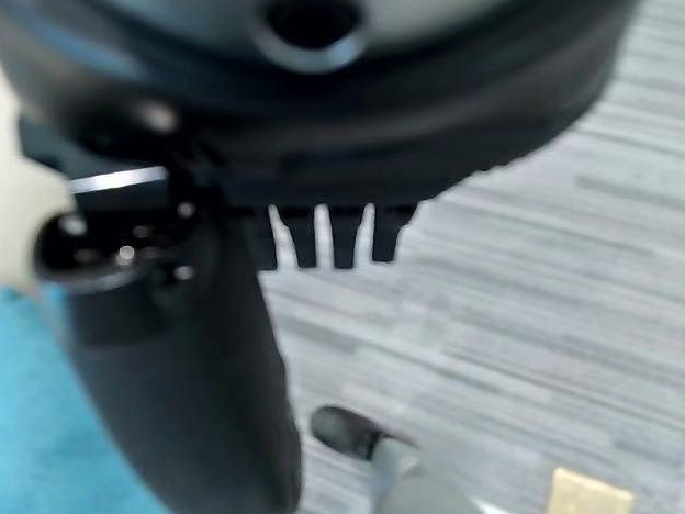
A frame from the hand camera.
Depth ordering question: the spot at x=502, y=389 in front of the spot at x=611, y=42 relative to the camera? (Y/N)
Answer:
N
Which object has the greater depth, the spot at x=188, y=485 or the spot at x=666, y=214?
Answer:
spot at x=666, y=214
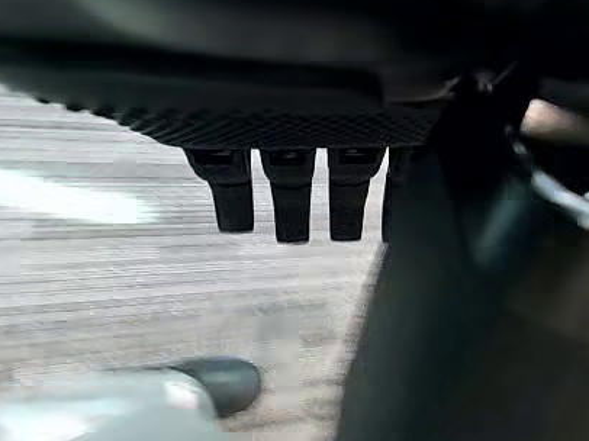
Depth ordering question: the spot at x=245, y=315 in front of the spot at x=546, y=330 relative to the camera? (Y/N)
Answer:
N
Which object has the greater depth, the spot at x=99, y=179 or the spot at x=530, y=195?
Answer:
spot at x=99, y=179
